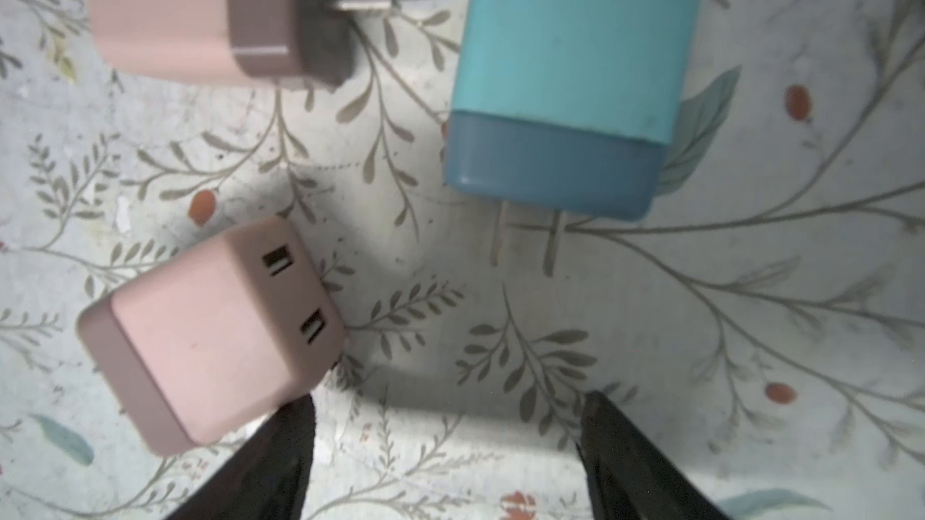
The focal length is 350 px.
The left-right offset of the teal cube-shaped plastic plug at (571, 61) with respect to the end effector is 21 mm to the right.
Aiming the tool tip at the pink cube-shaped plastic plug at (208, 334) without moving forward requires 56 mm to the left and 29 mm up.
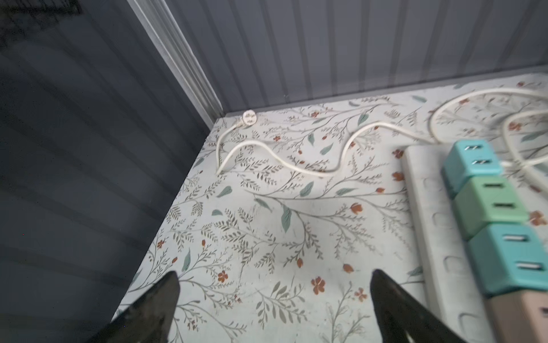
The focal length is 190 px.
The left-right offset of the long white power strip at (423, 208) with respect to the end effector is 163 mm to the right.
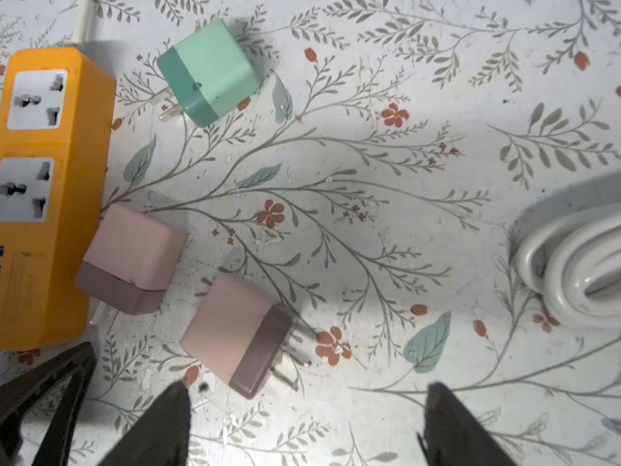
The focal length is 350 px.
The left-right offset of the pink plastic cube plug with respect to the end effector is 37 mm to the left.
